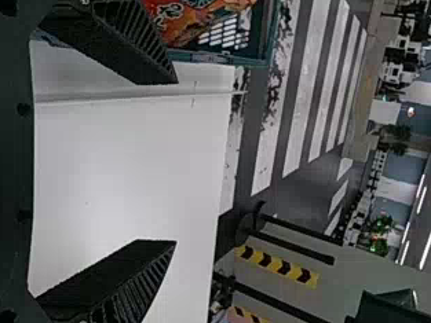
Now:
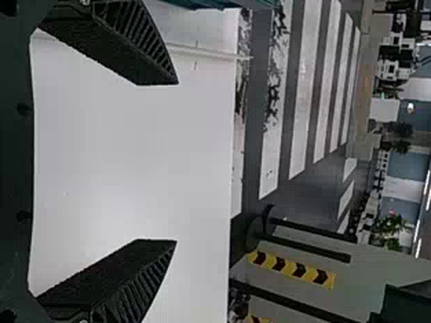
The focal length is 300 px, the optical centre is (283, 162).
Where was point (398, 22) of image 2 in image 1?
[406, 26]
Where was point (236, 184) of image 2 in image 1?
[228, 182]
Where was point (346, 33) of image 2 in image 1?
[352, 34]
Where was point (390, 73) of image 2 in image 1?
[393, 76]
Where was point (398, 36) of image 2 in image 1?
[405, 39]
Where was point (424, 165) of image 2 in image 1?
[419, 169]
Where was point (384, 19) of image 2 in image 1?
[392, 22]
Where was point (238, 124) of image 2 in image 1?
[236, 123]
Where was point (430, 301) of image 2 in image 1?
[403, 311]
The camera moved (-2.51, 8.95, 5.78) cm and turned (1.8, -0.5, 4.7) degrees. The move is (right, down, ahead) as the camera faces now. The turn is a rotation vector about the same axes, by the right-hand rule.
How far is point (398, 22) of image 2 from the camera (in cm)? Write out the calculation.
Match in image 1: (406, 26)
Lens distortion: small
Corrected for the turn = (406, 26) rotated by (-1.8, 0.5, -4.7) degrees = (396, 27)
Shift in y = 27 - 22 = 5 px, too small to triangulate
Depth by eye ≈ 800.7 cm
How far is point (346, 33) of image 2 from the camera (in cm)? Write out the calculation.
Match in image 1: (352, 34)
Lens distortion: small
Corrected for the turn = (352, 34) rotated by (-1.8, 0.5, -4.7) degrees = (344, 40)
Shift in y = 40 - 33 = 7 px, too small to triangulate
Depth by eye ≈ 474.5 cm
